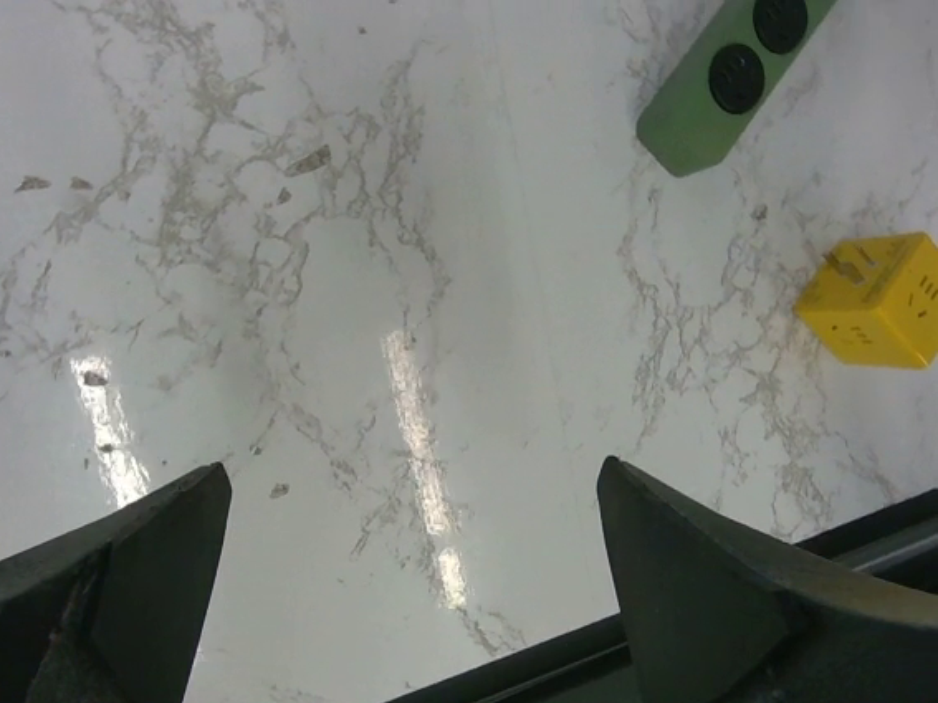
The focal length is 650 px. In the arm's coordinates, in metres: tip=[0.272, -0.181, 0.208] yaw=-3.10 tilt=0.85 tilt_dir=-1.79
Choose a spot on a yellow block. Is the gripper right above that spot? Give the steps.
Yellow block: at (869, 305)
Spot straight below the gripper: (307, 409)
Error right in the picture ~ 0.317 m
Error up in the picture ~ 0.057 m
Picture right, in the arm's axes = (cos(yaw), sin(yaw)) = (cos(-3.10), sin(-3.10)) = (-0.999, -0.042)
Picture up, in the arm's axes = (-sin(yaw), cos(yaw)) = (0.042, -0.999)
Move = error right * picture right + error up * picture up = 0.317 * (-0.999, -0.042) + 0.057 * (0.042, -0.999) = (-0.314, -0.070) m
Goal = tip + move = (0.272, -0.181) + (-0.314, -0.070) = (-0.042, -0.251) m
Distance to move = sqrt((-0.314)**2 + (-0.070)**2) = 0.322 m
Lined up (within 0.02 m)? 0.322 >= 0.02, so no
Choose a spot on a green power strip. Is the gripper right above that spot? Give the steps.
Green power strip: at (700, 111)
Spot straight below the gripper: (307, 409)
Error right in the picture ~ 0.211 m
Error up in the picture ~ 0.161 m
Picture right, in the arm's axes = (cos(yaw), sin(yaw)) = (cos(-3.10), sin(-3.10)) = (-0.999, -0.042)
Picture up, in the arm's axes = (-sin(yaw), cos(yaw)) = (0.042, -0.999)
Move = error right * picture right + error up * picture up = 0.211 * (-0.999, -0.042) + 0.161 * (0.042, -0.999) = (-0.204, -0.170) m
Goal = tip + move = (0.272, -0.181) + (-0.204, -0.170) = (0.068, -0.351) m
Distance to move = sqrt((-0.204)**2 + (-0.170)**2) = 0.266 m
Lined up (within 0.02 m)? 0.266 >= 0.02, so no
